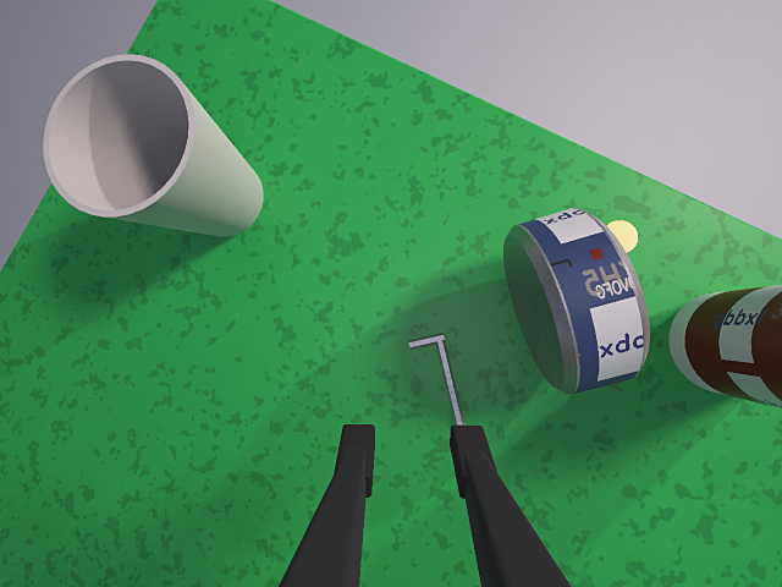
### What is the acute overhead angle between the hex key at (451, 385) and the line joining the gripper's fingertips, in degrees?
77

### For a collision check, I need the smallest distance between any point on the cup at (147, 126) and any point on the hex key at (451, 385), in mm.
129

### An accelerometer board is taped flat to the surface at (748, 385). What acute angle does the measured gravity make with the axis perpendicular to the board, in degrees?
89

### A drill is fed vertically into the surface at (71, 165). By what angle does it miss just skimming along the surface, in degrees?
8

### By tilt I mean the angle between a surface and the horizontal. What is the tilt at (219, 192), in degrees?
83

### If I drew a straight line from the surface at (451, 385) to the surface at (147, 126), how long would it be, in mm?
227

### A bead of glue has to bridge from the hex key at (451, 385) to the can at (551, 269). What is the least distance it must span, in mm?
44

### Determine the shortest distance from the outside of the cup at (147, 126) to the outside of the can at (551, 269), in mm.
149

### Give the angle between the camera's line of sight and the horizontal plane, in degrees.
81

